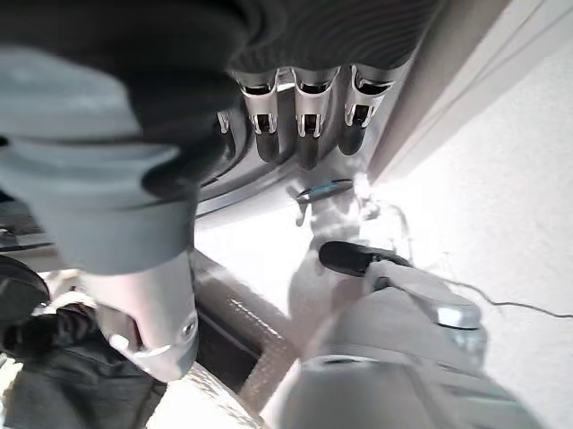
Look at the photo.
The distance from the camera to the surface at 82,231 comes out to 61 millimetres.
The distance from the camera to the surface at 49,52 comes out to 41 millimetres.
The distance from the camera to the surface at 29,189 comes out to 55 millimetres.
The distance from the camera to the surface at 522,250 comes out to 583 millimetres.
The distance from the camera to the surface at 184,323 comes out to 83 millimetres.
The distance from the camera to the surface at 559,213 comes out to 572 millimetres.
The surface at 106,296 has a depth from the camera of 70 millimetres.
